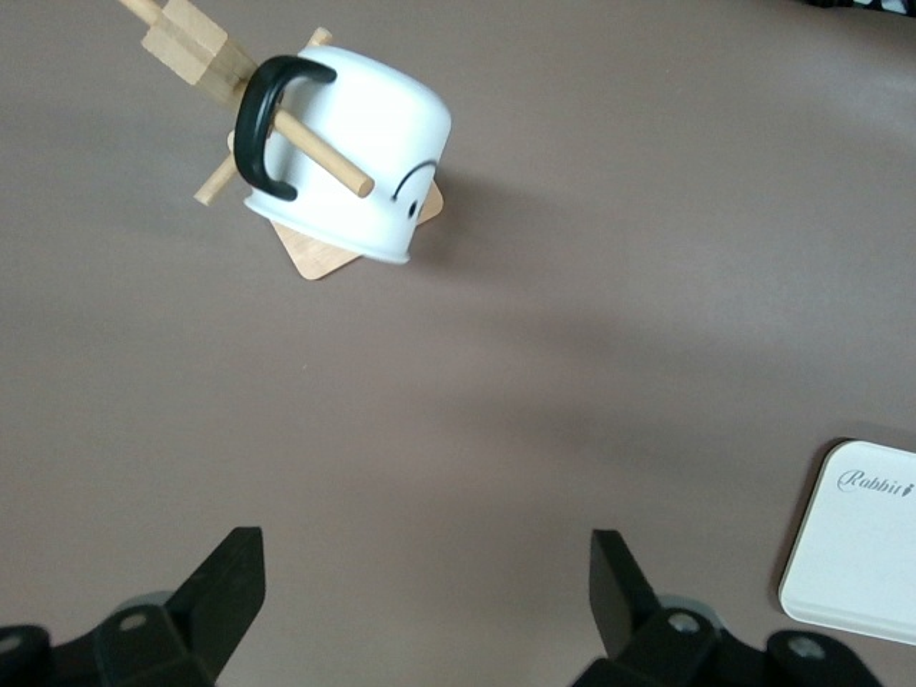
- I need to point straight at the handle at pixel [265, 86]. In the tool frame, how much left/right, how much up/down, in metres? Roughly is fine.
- You'd move 0.07 metres to the left and 0.17 metres up.
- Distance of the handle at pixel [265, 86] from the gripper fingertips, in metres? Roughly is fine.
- I'd put it at 0.20 metres.
